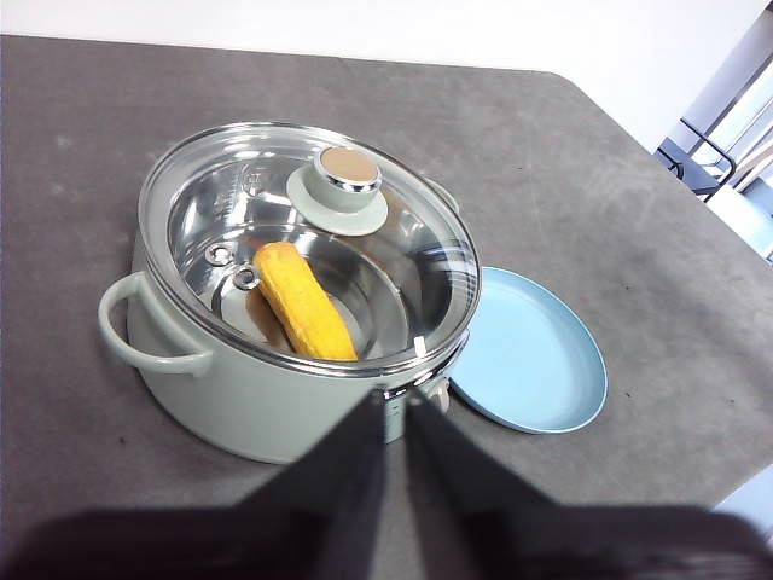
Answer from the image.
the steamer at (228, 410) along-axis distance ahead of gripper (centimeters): 18
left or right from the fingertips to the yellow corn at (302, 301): left
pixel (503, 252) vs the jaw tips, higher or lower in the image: higher
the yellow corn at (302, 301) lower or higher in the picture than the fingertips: higher
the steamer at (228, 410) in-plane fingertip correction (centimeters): left 10, down 12
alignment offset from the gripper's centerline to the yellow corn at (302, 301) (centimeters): left 7, down 8
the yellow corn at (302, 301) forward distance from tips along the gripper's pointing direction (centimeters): 26
